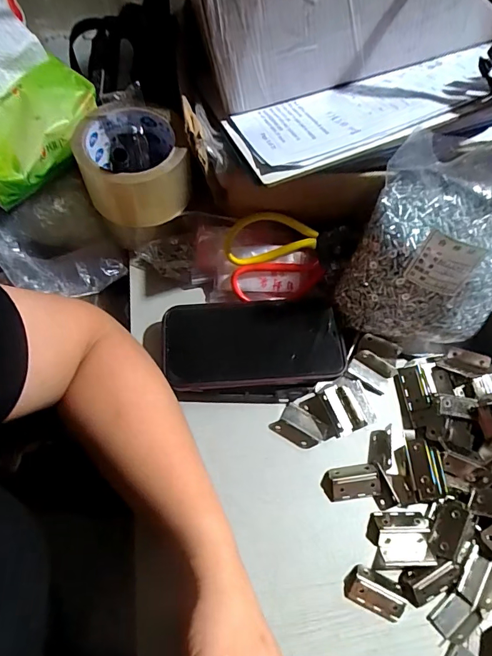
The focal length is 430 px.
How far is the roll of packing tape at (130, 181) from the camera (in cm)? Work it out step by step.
Edges: (130, 105), (130, 229)
True size ≈ 11.3 cm
Apparent size = 229 - 105 = 124 px
Distance = focal length · true size / apparent size = 430 · 11.3 / 124 = 39.2 cm
